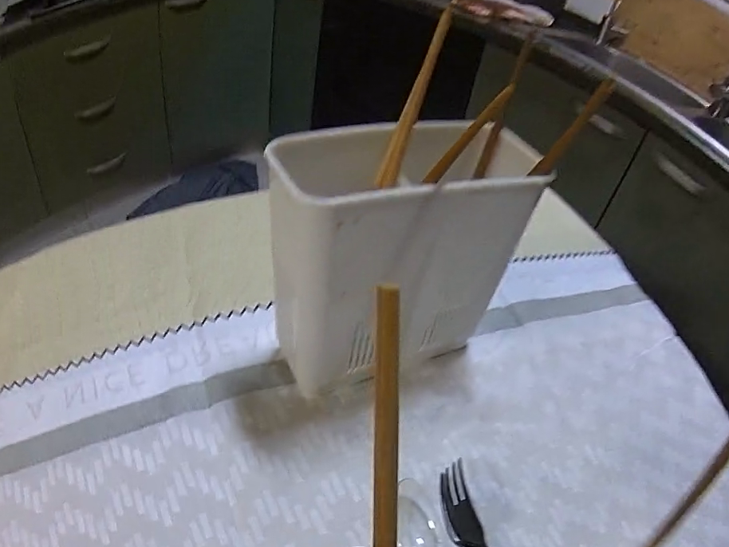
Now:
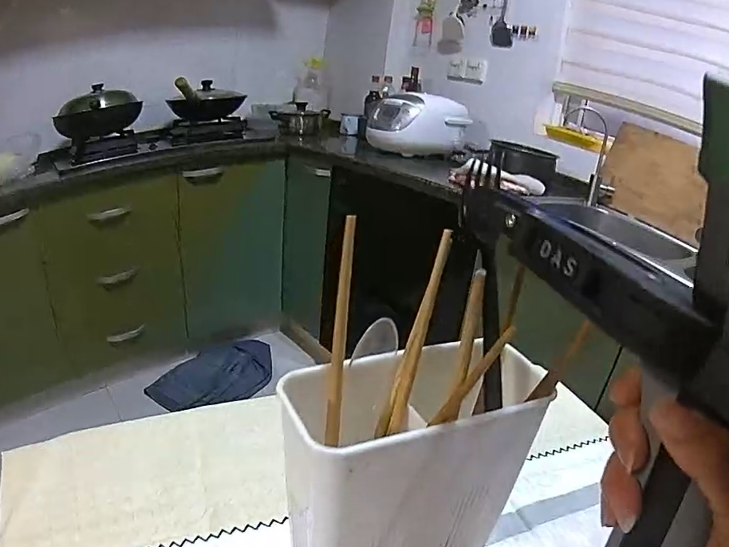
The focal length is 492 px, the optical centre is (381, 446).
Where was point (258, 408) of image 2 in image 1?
[244, 202]
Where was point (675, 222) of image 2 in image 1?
[688, 74]
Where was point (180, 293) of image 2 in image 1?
[162, 117]
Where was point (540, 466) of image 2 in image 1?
[531, 269]
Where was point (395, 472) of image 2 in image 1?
[384, 231]
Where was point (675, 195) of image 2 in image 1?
[690, 49]
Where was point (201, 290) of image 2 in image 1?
[184, 114]
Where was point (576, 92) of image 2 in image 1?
out of view
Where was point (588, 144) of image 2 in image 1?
out of view
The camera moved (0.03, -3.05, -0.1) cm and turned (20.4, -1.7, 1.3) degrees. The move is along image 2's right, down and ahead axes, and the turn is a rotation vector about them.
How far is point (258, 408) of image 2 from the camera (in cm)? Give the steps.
In image 1: (244, 202)
Lens distortion: too large to triangulate
Estimated depth: about 46.5 cm
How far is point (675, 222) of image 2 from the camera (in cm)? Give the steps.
In image 1: (688, 74)
Lens distortion: too large to triangulate
Estimated depth: about 104.2 cm
